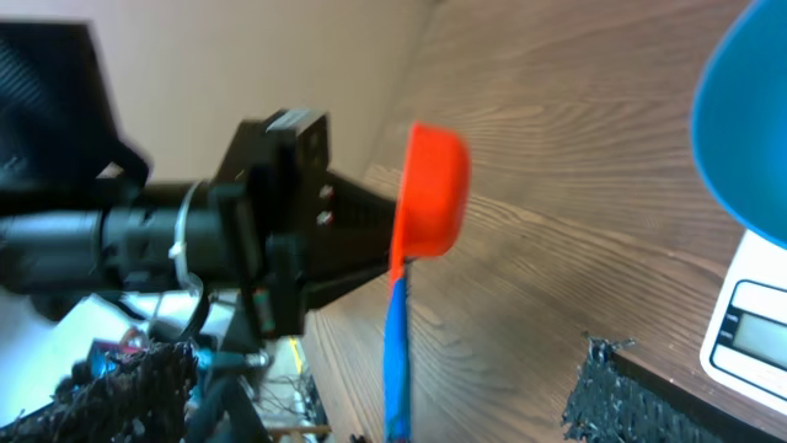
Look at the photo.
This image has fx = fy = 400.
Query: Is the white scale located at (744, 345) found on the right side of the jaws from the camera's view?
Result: Yes
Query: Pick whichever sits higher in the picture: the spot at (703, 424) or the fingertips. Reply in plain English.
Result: The fingertips are higher in the picture.
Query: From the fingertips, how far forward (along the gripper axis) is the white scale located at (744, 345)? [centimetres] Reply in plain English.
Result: Measured along the approach axis, the fingertips are short of the white scale located at (744, 345) by 10.4 centimetres.
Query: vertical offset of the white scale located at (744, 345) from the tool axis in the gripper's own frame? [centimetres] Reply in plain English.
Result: For the arm to point straight at the white scale located at (744, 345), its up/down shift in the gripper's own frame is 8.6 centimetres down.
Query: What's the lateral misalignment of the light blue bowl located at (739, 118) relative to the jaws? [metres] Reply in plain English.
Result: The off-center distance of the light blue bowl located at (739, 118) from the gripper centerline is 0.186 metres right.
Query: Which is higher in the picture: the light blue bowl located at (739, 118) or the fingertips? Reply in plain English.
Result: The light blue bowl located at (739, 118) is higher in the picture.
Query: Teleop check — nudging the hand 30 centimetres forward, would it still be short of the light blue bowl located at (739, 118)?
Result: No
